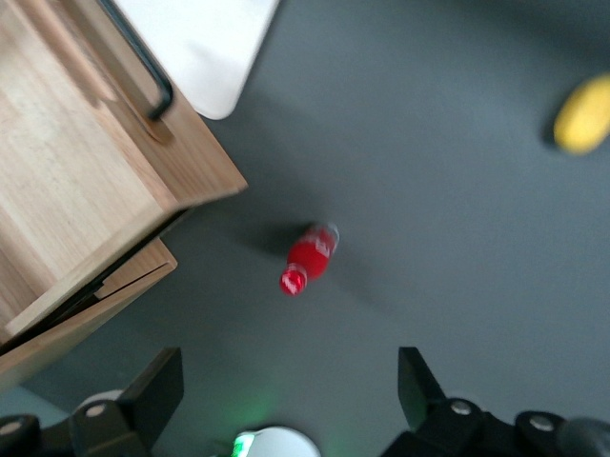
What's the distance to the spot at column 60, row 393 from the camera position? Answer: about 811 millimetres
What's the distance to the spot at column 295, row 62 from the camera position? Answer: about 528 millimetres
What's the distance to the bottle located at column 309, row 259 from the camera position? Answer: about 458 millimetres
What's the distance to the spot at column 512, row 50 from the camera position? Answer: about 472 millimetres
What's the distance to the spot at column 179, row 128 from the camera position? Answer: about 344 millimetres
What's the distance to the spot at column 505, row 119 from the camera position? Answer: about 494 millimetres
